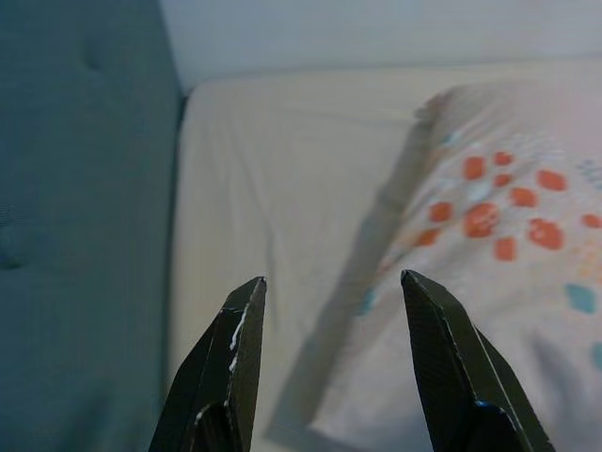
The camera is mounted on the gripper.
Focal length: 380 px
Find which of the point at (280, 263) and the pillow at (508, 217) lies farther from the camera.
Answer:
the point at (280, 263)
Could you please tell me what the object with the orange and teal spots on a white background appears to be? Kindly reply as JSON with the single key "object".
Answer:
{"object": "pillow"}
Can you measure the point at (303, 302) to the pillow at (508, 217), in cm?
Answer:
23.9 centimetres
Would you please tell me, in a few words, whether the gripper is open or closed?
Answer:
It is open.
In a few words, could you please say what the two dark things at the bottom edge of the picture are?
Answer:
The gripper's fingers.
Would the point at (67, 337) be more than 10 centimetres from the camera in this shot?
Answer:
yes
